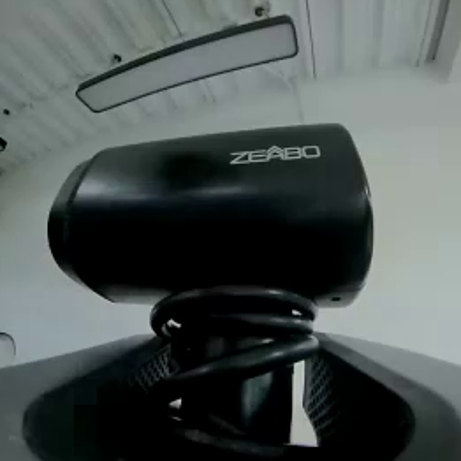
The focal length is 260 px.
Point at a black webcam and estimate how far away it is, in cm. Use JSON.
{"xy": [212, 217], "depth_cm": 8.9}
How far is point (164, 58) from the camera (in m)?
1.110
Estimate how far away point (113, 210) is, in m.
0.094
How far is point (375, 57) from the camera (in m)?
1.433
